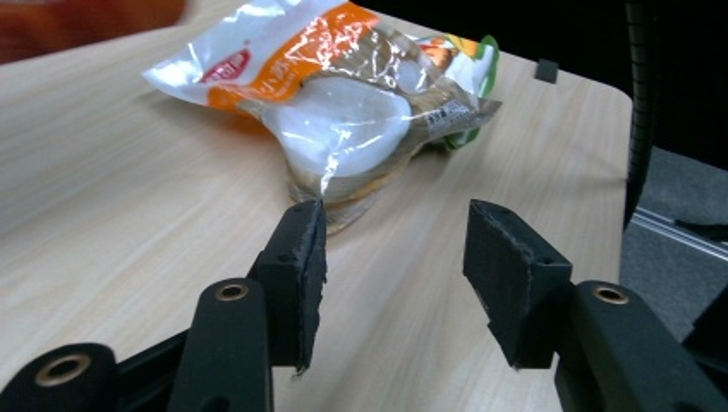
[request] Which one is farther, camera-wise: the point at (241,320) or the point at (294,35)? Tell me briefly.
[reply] The point at (294,35) is deeper.
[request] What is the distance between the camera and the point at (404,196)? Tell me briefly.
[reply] I'd estimate 23.8 cm.
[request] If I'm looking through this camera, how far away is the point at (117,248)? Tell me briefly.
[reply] 19.2 cm from the camera.
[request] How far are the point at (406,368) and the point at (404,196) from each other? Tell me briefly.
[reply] The distance is about 10.7 cm.
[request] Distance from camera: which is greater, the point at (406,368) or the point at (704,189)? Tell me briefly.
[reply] Looks like the point at (704,189).
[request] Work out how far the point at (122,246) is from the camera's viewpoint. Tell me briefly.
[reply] 19.3 cm from the camera.
